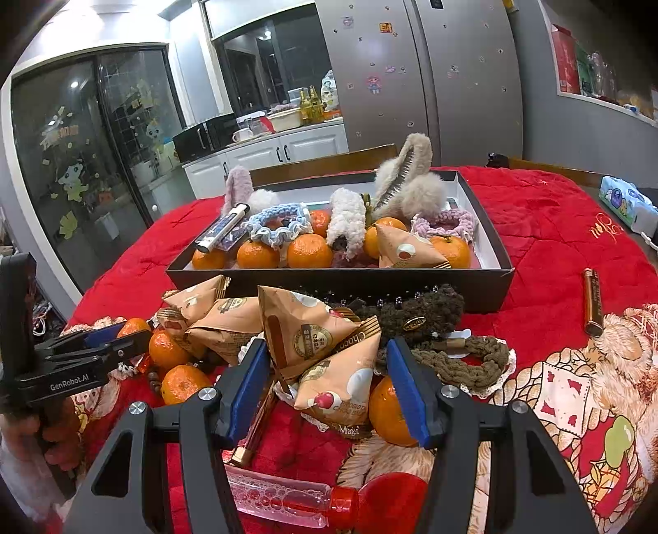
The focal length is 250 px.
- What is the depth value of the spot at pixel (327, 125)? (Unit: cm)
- 137 cm
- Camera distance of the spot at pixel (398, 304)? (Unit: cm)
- 15 cm
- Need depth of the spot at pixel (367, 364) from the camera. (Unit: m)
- 0.10 m
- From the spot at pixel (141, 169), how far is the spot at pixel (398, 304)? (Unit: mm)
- 2063 mm
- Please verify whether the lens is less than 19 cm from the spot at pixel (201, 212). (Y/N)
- N
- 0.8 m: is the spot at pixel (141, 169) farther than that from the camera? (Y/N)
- Y
